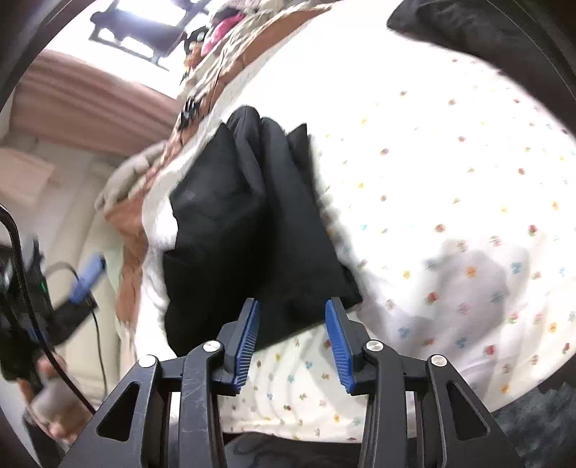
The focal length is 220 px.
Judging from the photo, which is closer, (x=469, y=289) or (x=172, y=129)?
(x=469, y=289)

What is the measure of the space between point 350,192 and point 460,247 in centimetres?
8.2

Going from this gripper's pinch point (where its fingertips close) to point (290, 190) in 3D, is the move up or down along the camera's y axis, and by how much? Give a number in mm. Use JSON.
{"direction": "up", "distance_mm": 79}

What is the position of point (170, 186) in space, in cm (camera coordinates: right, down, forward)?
(-45.5, -22.9, 72.9)

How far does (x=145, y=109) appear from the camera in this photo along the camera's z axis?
108.3cm

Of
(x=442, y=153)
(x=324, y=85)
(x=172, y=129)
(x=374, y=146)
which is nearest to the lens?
(x=442, y=153)

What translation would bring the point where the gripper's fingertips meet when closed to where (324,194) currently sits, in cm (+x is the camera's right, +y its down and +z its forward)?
(2.4, -7.6, 3.5)

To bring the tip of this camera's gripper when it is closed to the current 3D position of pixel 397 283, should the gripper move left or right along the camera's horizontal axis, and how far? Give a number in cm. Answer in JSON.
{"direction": "right", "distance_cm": 5.4}

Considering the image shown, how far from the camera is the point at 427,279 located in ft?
0.309

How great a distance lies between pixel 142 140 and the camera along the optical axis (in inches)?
50.12

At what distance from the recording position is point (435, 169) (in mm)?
106

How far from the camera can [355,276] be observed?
0.417 ft

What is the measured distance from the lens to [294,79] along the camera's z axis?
28.0 centimetres

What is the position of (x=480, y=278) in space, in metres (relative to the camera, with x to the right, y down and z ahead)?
(0.090, 0.015, 0.076)

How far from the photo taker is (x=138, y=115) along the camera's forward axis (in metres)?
1.090

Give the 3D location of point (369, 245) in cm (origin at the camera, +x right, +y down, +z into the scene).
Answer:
(4.5, -0.1, 12.4)

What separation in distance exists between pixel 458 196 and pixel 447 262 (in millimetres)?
39

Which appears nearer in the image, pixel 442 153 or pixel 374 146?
pixel 442 153

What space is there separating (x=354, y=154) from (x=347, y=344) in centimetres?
13.3

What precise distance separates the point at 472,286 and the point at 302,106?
25.2 cm

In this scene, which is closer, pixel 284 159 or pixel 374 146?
pixel 374 146

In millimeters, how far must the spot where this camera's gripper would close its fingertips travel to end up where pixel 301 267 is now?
30

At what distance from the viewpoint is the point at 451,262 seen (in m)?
0.088

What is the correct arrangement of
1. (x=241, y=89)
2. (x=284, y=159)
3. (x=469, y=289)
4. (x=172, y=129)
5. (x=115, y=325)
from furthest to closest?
(x=172, y=129), (x=115, y=325), (x=241, y=89), (x=284, y=159), (x=469, y=289)

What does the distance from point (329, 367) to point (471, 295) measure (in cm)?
9.1

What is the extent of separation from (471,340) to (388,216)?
83mm

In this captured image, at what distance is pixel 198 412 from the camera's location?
0.043 meters
